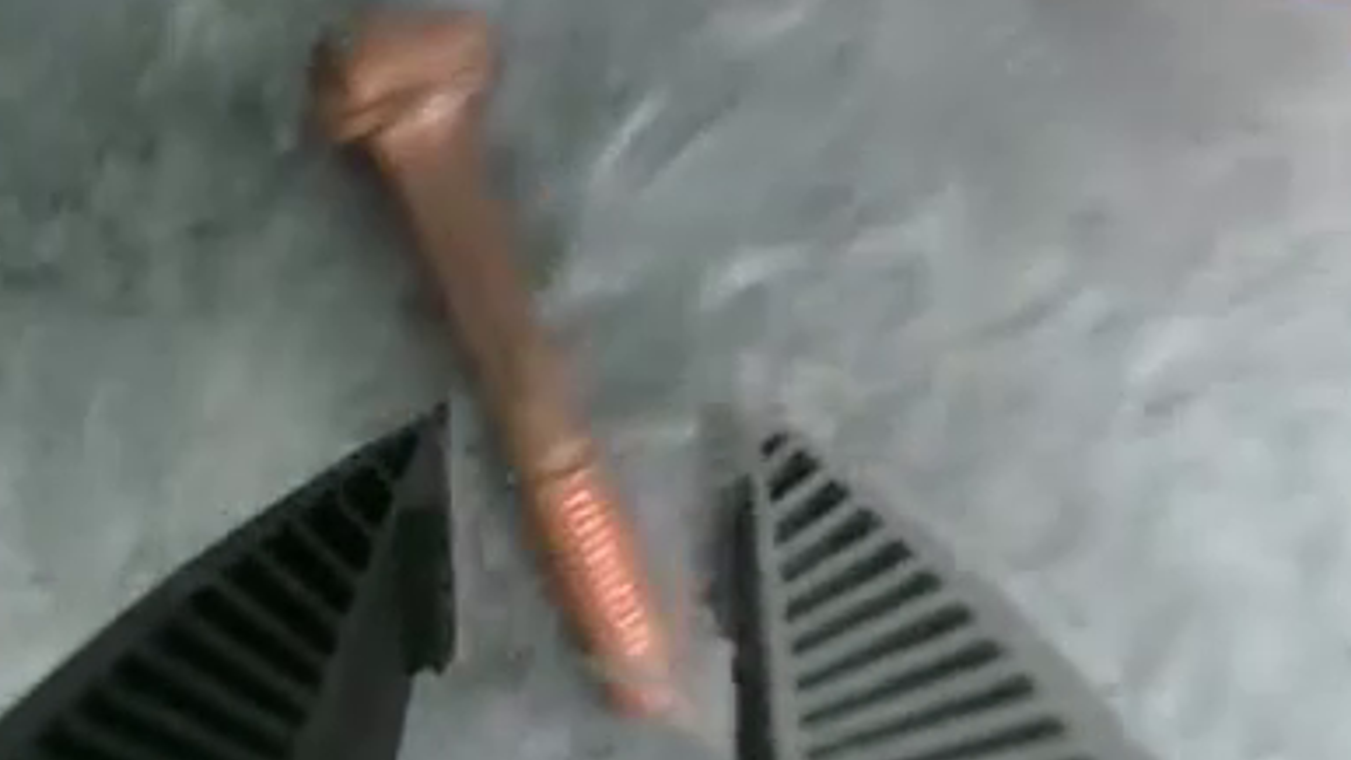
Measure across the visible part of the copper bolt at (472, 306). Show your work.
True span ≈ 6.4 cm
Endpoints: (382, 11), (574, 637)
Span in the image = sqrt((574 - 382)^2 + (637 - 11)^2) = 655 px
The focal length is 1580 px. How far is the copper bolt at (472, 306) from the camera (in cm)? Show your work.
Depth = focal length * true span / span in the image = 1580 * 6.4 / 655 = 15.4 cm
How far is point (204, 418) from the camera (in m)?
0.145
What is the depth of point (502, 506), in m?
0.154
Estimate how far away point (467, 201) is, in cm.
15.1
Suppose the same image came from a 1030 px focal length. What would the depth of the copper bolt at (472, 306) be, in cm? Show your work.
Depth = focal length * true span / span in the image = 1030 * 6.4 / 655 = 10.1 cm
